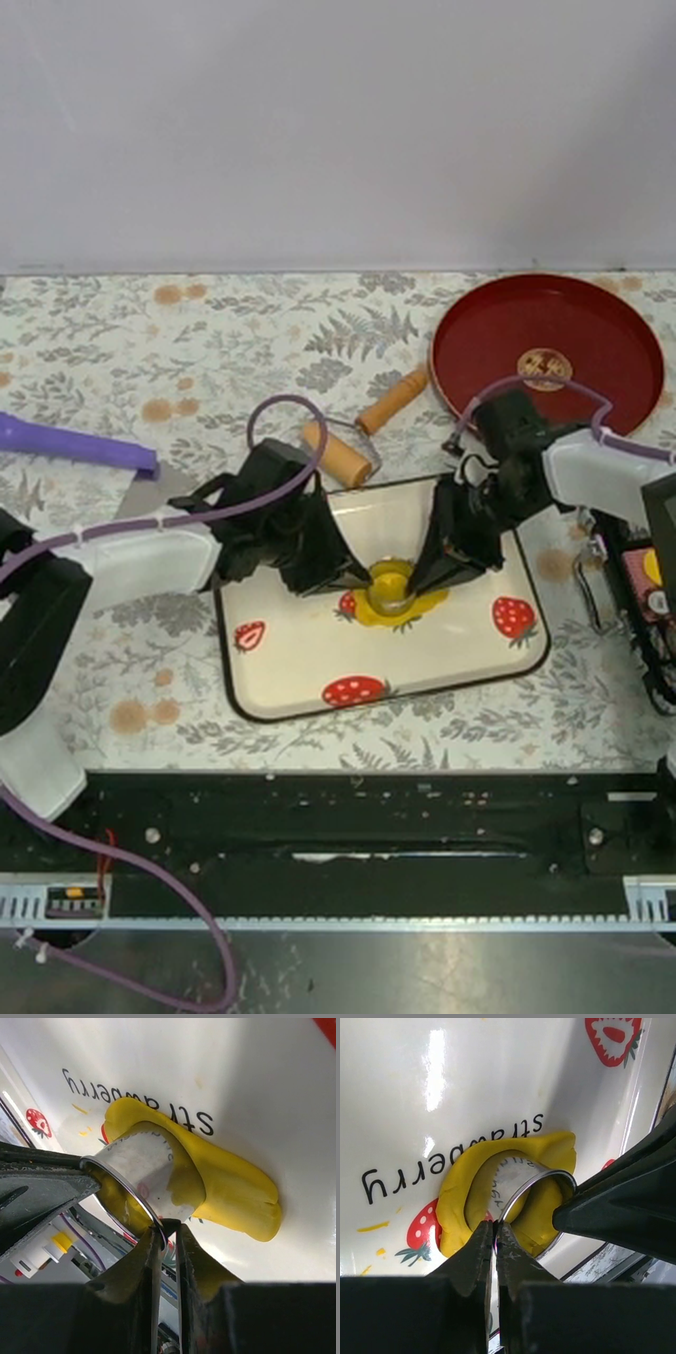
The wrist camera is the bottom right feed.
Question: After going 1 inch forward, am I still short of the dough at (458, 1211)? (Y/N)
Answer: N

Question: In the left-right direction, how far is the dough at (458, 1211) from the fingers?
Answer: left by 19 millimeters

